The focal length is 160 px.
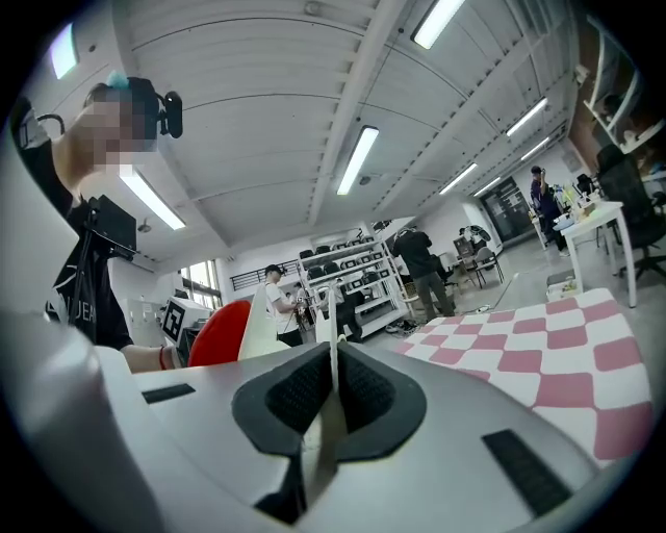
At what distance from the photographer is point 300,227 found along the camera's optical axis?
12.519 feet

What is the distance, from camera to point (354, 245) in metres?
3.564

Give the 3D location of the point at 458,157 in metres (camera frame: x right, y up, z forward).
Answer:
(3.046, 2.671, 2.809)

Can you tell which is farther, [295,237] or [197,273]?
[197,273]

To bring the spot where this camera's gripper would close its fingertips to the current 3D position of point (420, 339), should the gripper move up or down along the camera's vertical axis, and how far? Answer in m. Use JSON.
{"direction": "down", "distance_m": 0.205}

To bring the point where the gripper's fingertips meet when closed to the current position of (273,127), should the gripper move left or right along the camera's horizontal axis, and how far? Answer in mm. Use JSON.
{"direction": "left", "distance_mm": 693}

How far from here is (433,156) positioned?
8.035 ft

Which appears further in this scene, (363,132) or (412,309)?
(412,309)

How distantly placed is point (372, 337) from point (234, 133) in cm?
381.0

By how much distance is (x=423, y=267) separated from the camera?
1.864m

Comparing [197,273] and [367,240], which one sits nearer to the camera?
[367,240]

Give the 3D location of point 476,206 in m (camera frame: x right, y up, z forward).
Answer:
(5.310, 2.237, 4.511)

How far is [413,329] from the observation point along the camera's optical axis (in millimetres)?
2340

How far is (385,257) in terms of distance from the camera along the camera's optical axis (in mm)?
3699

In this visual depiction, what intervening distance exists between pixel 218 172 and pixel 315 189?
164.0 centimetres

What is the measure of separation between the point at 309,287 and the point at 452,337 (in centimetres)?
272.4

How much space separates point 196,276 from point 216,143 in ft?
19.253

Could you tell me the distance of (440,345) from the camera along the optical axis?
15.09 inches

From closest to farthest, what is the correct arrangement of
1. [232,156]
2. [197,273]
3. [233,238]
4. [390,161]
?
[232,156]
[390,161]
[233,238]
[197,273]

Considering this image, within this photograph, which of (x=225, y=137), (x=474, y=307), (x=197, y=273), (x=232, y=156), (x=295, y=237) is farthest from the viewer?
(x=197, y=273)

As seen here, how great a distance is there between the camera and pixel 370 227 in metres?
4.208

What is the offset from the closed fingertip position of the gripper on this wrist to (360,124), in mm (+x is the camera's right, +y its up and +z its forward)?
(358, 1964, 1574)

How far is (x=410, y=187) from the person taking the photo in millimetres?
3759

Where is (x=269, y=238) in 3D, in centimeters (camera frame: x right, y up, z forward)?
(-155.2, 64.8, 354.3)

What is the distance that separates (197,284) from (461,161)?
9.436 m

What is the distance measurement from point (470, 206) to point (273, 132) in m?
6.433

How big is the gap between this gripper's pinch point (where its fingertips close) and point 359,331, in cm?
228.6
